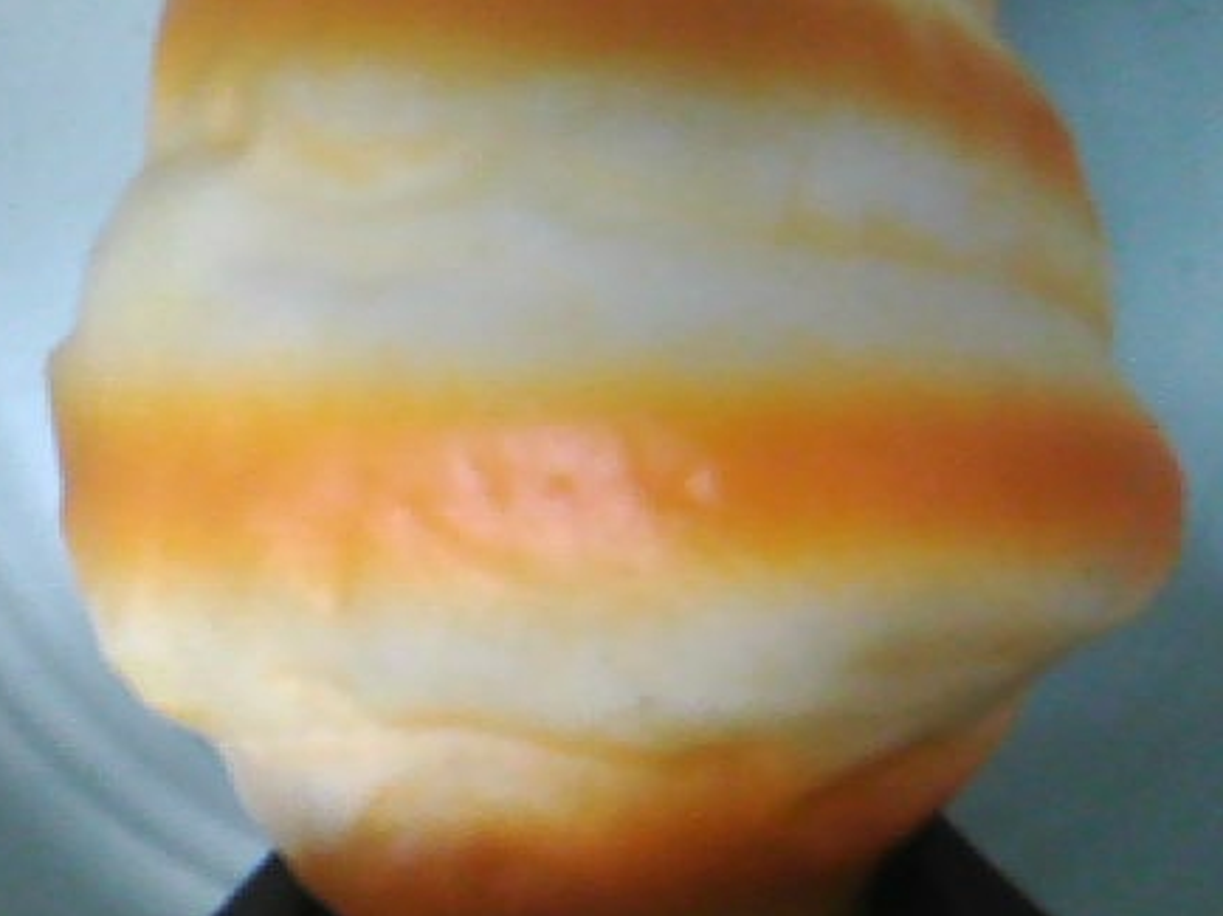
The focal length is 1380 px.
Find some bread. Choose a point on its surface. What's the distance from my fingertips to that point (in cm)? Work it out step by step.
Where the fingertips would meet: at (621, 886), depth: about 11.7 cm
Bread: at (610, 452), depth: about 7.2 cm
Forward = object depth - fingertip depth = 7.2 - 11.7 = -4.5 cm
Right of the fingertips: about -0.2 cm
Down from the fingertips: about -3.5 cm
Distance = sqrt(forward^2 + right^2 + down^2) = sqrt((-4.5)^2 + (-0.2)^2 + (-3.5)^2) = 5.7 cm
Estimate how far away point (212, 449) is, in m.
0.077
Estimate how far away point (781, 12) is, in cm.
7.9
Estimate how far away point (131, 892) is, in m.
0.155
